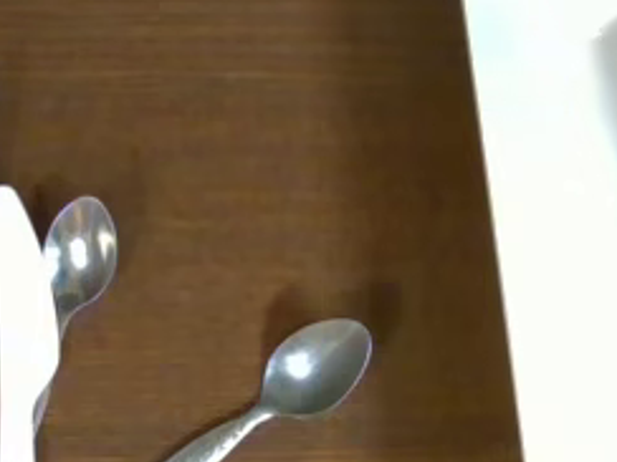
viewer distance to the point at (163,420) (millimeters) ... 287
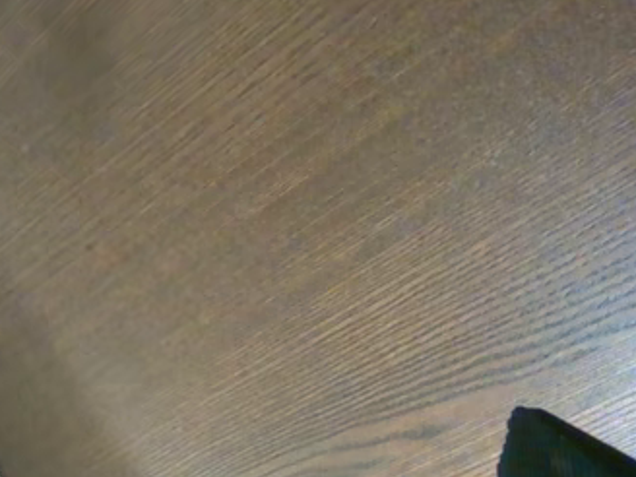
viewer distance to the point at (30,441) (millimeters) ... 348
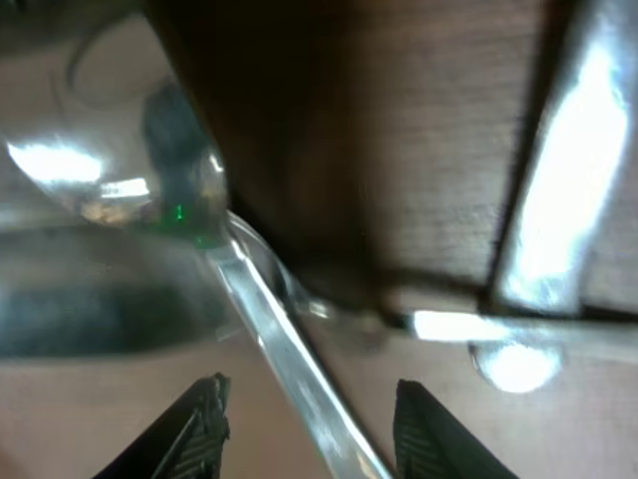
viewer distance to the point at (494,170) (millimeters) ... 75
